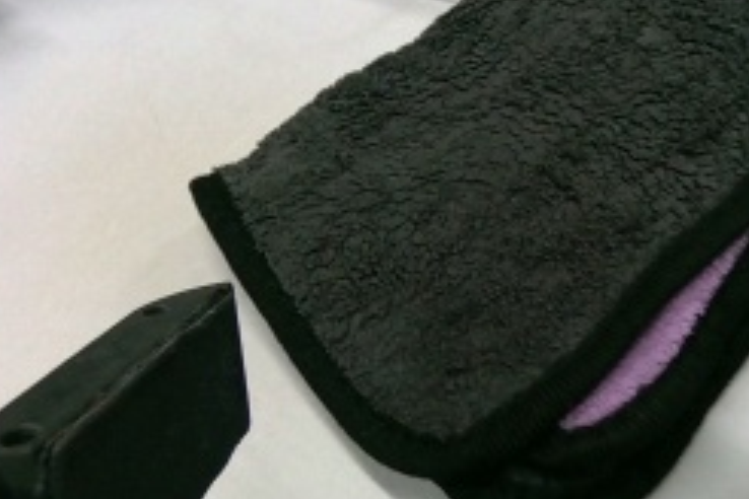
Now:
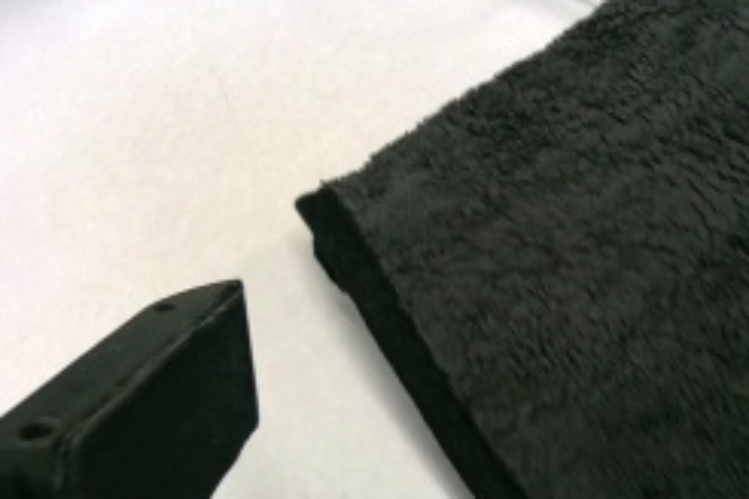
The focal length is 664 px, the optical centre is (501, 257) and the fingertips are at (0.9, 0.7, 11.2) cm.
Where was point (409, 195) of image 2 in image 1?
[277, 166]
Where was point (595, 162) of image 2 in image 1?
[433, 123]
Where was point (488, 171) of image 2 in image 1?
[342, 139]
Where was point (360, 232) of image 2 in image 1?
[231, 197]
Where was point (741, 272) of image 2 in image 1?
[541, 192]
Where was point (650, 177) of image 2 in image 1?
[476, 129]
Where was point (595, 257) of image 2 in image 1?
[419, 194]
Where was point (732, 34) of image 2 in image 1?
[558, 9]
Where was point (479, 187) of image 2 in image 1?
[333, 151]
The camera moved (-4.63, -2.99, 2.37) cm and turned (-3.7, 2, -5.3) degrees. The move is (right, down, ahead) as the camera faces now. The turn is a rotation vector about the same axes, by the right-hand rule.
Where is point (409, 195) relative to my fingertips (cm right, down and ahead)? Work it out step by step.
Same point in image 1: (277, 166)
Lens distortion: small
Corrected for the turn = (277, 166) rotated by (3.7, -2, 5.3) degrees = (260, 98)
Disparity in x = 260 - 409 = -149 px
Pixels from centre = 260 - 501 = -241 px
Depth = (focal length × move right - pixels from centre × move ahead) / disparity = (664 × (-4.63) - (-241) × 2.37) / (-149) = (-3074.32 - (-571.17)) / (-149) = -2503.15 / (-149) = 16.8 cm
Right of the camera = (x - centre x) × depth / focal length = (409 - 501) × 16.8 / 664 = -2.3 cm
Down from the camera = (y - centre y) × depth / focal length = (195 - 257) × 16.8 / 664 = -1.6 cm
From the fingertips = (right, down, depth) - fingertips = (-2.3, -1.6, 16.8) - (0.9, 0.7, 11.2) = (-3.2, -2.3, 5.6) cm
Would the fingertips close on that exact spot? no
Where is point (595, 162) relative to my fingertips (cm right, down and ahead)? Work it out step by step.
Same point in image 1: (433, 123)
Lens distortion: small
Corrected for the turn = (433, 123) rotated by (3.7, -2, 5.3) degrees = (423, 70)
Disparity in x = 423 - 595 = -172 px
Pixels from centre = 423 - 501 = -78 px
Depth = (focal length × move right - pixels from centre × move ahead) / disparity = (664 × (-4.63) - (-78) × 2.37) / (-172) = (-3074.32 - (-184.86)) / (-172) = -2889.46 / (-172) = 16.8 cm
Right of the camera = (x - centre x) × depth / focal length = (595 - 501) × 16.8 / 664 = 2.4 cm
Down from the camera = (y - centre y) × depth / focal length = (162 - 257) × 16.8 / 664 = -2.4 cm
From the fingertips = (right, down, depth) - fingertips = (2.4, -2.4, 16.8) - (0.9, 0.7, 11.2) = (1.5, -3.1, 5.6) cm
Would the fingertips close on that exact spot? no
